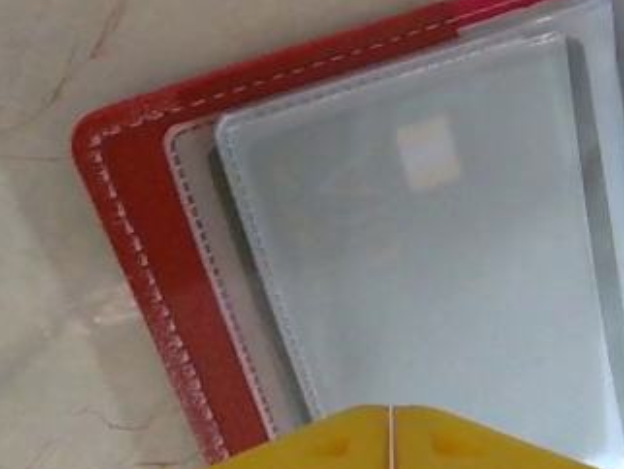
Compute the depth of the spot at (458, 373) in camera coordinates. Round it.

roughly 13 cm

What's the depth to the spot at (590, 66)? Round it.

roughly 11 cm

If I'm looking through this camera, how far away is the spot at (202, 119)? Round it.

roughly 11 cm

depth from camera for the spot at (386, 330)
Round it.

roughly 13 cm

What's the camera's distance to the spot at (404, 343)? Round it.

roughly 13 cm

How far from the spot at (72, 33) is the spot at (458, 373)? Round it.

roughly 8 cm

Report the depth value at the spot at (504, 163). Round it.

roughly 12 cm

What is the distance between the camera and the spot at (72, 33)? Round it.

roughly 11 cm

